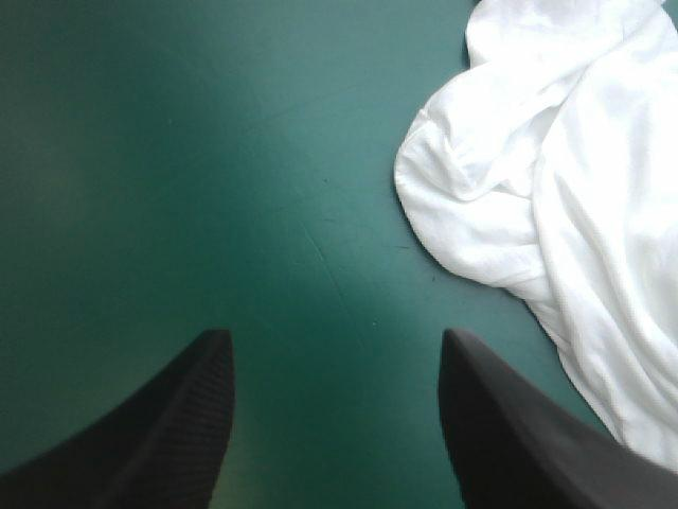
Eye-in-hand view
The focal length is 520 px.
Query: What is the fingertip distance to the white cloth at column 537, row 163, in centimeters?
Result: 21.3 cm.
